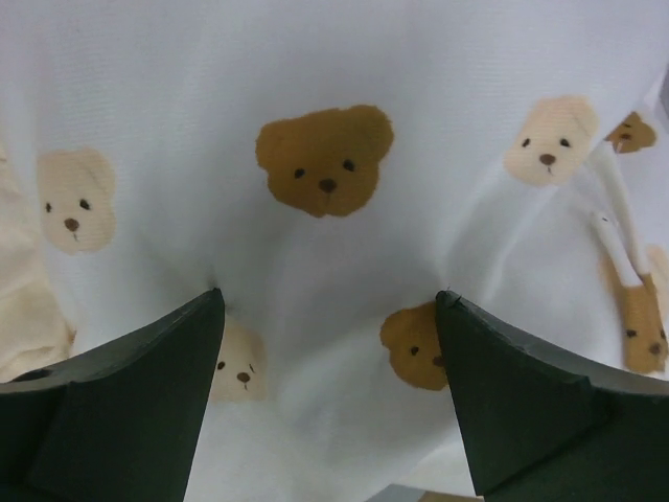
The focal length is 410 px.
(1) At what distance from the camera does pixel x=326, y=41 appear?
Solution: 12 centimetres
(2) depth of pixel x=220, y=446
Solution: 16 centimetres
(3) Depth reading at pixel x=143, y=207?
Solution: 14 centimetres
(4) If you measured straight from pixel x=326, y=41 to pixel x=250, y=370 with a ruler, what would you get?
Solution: 12 centimetres
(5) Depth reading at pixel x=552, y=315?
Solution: 15 centimetres
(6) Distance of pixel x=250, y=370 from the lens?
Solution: 15 centimetres
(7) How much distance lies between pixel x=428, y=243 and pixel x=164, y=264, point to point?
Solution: 9 centimetres
